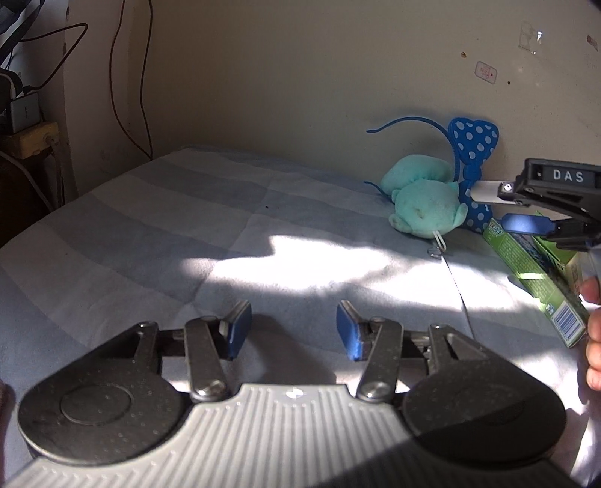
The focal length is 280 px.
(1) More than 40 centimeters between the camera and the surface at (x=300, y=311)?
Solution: No.
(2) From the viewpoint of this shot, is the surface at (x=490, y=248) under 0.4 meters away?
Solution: Yes.
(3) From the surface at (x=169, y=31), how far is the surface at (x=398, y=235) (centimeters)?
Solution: Just about 46.0 centimeters.
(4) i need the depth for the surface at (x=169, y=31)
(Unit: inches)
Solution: 12.9 inches, roughly.
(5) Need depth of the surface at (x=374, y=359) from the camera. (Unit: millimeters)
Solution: Its depth is about 73 millimeters.
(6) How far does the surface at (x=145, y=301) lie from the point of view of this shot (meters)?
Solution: It's roughly 0.161 meters from the lens.
